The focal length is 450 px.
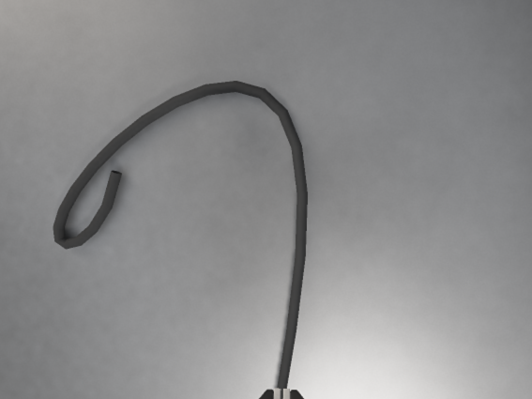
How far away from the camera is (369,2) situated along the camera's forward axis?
0.666 feet

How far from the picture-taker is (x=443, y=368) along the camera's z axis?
0.230 metres

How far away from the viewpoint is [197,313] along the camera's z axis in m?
0.237

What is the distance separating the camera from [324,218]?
8.75 inches

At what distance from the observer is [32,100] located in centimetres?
22.5

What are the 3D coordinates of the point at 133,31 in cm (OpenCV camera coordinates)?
(-6.3, -8.0, 21.5)

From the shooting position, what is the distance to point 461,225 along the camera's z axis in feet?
0.712

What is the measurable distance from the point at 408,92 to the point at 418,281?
9.3 cm

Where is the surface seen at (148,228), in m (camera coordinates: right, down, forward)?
(-0.060, 0.015, 0.232)

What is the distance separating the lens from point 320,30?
0.207 metres

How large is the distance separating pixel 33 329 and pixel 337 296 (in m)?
0.163

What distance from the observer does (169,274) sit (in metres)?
0.235

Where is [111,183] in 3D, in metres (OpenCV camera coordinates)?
(-0.076, -0.008, 0.224)

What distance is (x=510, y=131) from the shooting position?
207 millimetres

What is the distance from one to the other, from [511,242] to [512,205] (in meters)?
0.018
